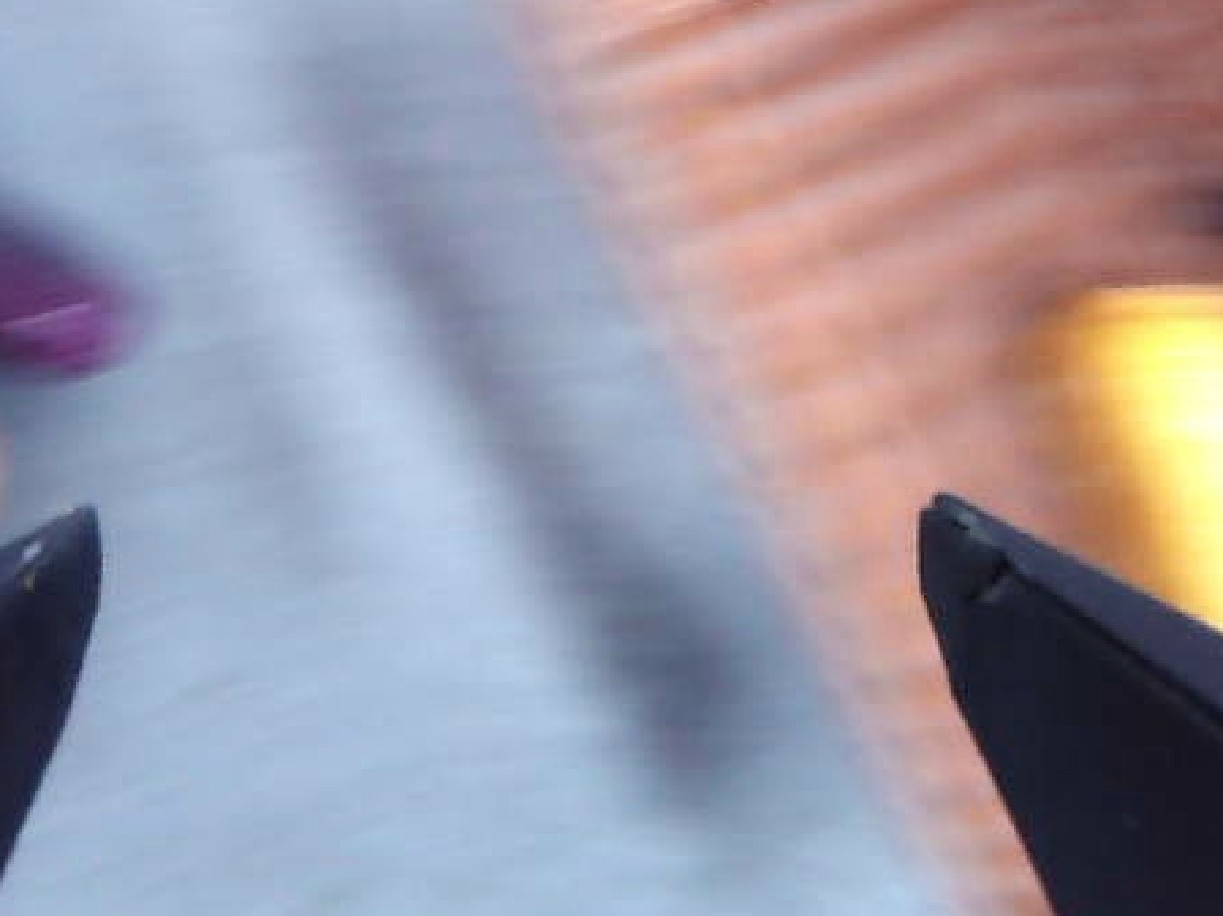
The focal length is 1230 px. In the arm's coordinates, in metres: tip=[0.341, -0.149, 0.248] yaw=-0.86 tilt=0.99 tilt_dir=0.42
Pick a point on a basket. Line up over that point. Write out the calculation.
Basket: pixel (900, 186)
Going straight down, the gripper lands at: (157, 861)
Offset right in the image ~ 0.186 m
Offset up in the image ~ 0.190 m
Image right, in the arm's axes = (cos(yaw), sin(yaw)) = (cos(-0.86), sin(-0.86)) = (0.652, -0.758)
Image up, in the arm's axes = (-sin(yaw), cos(yaw)) = (0.758, 0.652)
Move = offset right * image right + offset up * image up = 0.186 * (0.652, -0.758) + 0.190 * (0.758, 0.652) = (0.265, -0.017) m
New position = tip + move = (0.341, -0.149) + (0.265, -0.017) = (0.606, -0.166) m
Distance to move = sqrt(0.265**2 + (-0.017)**2) = 0.266 m
Already lined up (within 0.02 m)? 0.266 >= 0.02, so no
